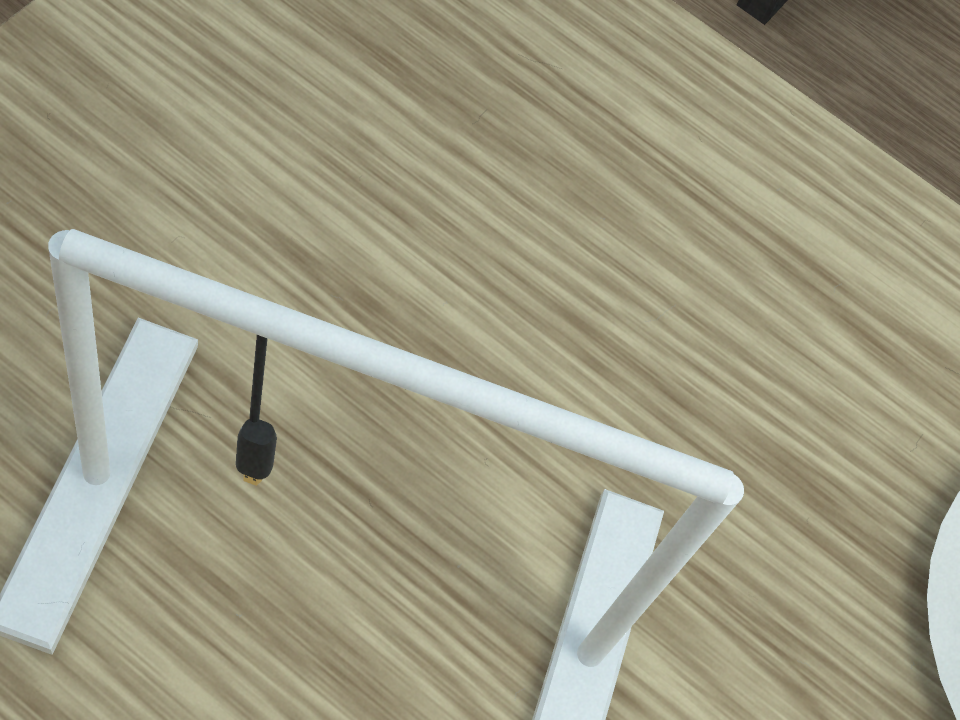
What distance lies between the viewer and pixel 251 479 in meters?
0.62

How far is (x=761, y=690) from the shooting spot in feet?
2.34

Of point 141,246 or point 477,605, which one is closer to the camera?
point 477,605

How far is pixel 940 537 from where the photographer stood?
74.2 cm

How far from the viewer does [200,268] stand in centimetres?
76.1

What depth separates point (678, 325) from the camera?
2.602 feet

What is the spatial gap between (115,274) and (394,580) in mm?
246

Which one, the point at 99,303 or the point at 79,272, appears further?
the point at 99,303

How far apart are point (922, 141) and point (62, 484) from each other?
1.57m

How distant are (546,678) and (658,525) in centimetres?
9.3

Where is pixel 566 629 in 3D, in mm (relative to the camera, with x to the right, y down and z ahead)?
(39, 121, 698)

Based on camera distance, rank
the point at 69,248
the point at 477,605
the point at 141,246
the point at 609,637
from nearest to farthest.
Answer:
the point at 69,248, the point at 609,637, the point at 477,605, the point at 141,246

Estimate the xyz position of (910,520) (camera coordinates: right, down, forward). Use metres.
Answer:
(0.212, 0.079, 0.765)

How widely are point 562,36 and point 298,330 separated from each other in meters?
0.41

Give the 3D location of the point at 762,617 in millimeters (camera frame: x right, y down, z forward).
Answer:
(133, 121, 729)

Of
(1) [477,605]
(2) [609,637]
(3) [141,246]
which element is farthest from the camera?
(3) [141,246]

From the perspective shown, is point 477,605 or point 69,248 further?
point 477,605

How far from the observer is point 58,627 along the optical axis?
26.02 inches

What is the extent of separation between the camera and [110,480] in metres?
0.69

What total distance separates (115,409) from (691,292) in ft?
0.97

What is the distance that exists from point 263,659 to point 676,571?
204 millimetres

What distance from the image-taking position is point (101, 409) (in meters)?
0.63

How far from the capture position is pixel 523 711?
69.0 cm
